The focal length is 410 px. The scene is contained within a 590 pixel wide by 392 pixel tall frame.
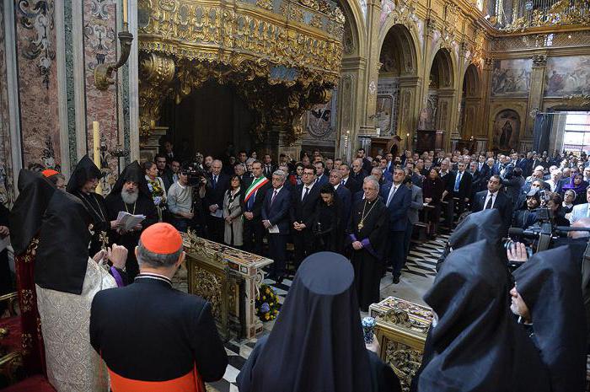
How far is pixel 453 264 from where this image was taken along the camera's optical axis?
168 centimetres

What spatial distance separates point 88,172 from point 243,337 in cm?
252

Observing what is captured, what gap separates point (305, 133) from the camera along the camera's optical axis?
16.5 m

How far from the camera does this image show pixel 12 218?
2719mm

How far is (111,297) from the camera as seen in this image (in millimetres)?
1996

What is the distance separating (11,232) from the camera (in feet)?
8.93

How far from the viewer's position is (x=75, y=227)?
95.0 inches

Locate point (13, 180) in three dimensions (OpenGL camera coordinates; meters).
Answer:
(-3.53, 0.19, -5.09)

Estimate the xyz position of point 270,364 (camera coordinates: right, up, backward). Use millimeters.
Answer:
(-96, -648, -1563)

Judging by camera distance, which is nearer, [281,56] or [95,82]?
[95,82]

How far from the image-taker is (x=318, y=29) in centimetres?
916

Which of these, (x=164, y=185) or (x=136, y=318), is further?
(x=164, y=185)

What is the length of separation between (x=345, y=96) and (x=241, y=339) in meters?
11.9

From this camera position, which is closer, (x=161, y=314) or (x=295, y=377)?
(x=295, y=377)

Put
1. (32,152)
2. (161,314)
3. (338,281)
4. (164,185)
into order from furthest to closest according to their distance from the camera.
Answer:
(164,185), (32,152), (161,314), (338,281)

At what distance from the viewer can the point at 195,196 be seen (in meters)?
7.14

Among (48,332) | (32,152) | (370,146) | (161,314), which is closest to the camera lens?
(161,314)

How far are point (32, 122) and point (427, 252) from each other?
745cm

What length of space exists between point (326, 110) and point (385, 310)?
13.4m

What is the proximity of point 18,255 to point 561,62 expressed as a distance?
2953 centimetres

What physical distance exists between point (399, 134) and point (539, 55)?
1299 centimetres

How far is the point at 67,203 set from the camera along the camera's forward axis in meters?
2.42

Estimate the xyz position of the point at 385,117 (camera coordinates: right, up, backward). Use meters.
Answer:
(4.39, 3.80, -19.69)
